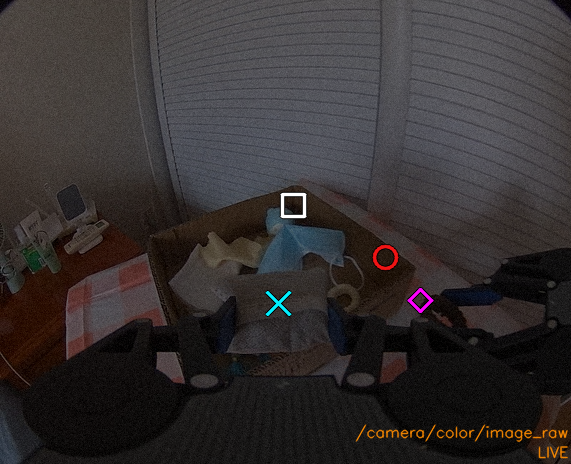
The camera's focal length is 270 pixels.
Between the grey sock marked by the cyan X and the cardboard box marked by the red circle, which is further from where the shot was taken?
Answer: The cardboard box
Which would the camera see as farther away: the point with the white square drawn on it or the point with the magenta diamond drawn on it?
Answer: The point with the white square drawn on it
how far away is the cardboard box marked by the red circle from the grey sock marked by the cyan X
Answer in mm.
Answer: 210 mm
